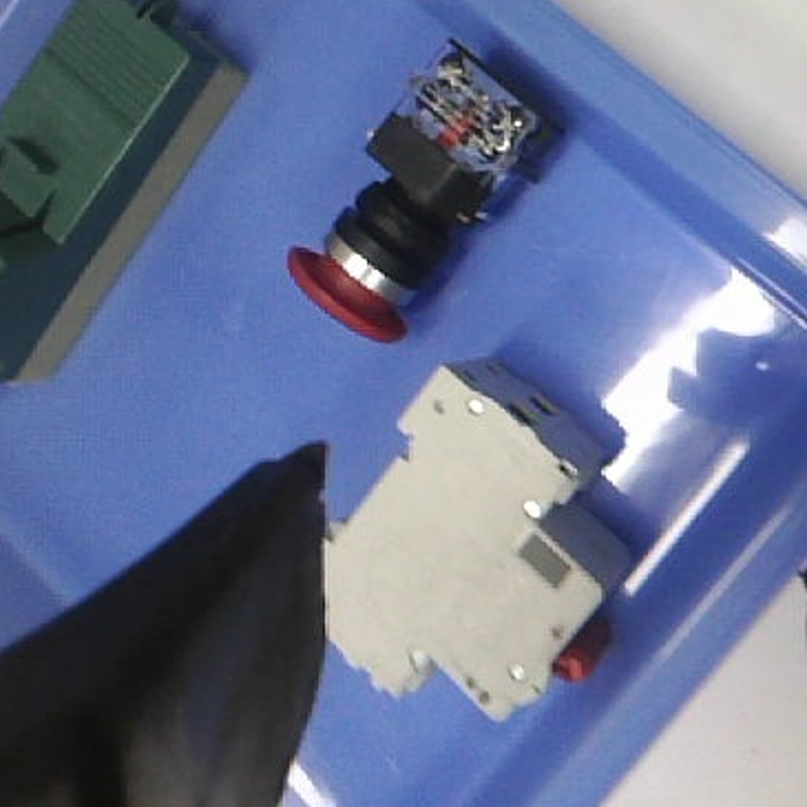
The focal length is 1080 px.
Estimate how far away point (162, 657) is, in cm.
7.7
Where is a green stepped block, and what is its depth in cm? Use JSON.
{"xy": [43, 193], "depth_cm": 31.3}
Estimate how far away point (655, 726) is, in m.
0.263
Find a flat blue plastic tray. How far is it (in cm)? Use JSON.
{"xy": [781, 290], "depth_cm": 27.9}
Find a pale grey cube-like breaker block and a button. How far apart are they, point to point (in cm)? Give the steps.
Pale grey cube-like breaker block: pixel (483, 542), depth ~ 26.8 cm
Button: pixel (418, 193), depth ~ 28.1 cm
Difference across the image ~ 8.9 cm
Depth difference = 28.1 - 26.8 = 1.3 cm
Total distance = sqrt(difference across the image**2 + depth difference**2) = sqrt(8.9**2 + 1.3**2) = 9.0 cm
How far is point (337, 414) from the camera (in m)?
0.320
